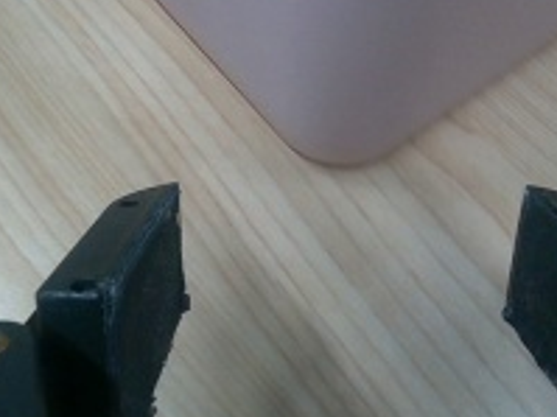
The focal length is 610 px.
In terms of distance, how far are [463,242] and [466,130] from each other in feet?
0.12

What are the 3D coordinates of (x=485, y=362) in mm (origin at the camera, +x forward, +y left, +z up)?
(146, -50, -37)

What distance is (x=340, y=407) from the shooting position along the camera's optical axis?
139 millimetres

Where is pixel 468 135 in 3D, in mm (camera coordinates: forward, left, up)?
(176, -55, 21)

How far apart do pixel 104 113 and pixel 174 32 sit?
0.117ft

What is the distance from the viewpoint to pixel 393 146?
0.553ft

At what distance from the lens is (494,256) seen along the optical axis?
15.9cm

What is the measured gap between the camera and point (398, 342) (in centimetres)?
14.7

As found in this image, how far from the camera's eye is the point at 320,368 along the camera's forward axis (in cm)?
14.3

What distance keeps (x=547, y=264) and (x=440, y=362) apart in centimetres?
6.2

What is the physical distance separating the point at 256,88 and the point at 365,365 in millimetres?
77

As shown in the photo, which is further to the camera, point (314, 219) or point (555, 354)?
point (314, 219)

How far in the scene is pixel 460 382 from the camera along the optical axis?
14.3 centimetres

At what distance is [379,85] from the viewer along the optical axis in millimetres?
139

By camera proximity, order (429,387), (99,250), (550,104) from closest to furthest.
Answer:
(99,250) < (429,387) < (550,104)

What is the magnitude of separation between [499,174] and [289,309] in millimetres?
72

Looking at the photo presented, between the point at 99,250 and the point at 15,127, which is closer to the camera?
the point at 99,250

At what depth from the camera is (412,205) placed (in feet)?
0.54

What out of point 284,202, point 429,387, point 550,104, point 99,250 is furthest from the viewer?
point 550,104

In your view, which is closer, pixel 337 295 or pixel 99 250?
pixel 99 250

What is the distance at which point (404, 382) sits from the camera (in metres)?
0.14

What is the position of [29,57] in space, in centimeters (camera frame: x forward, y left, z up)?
(18.1, 7.4, 4.5)
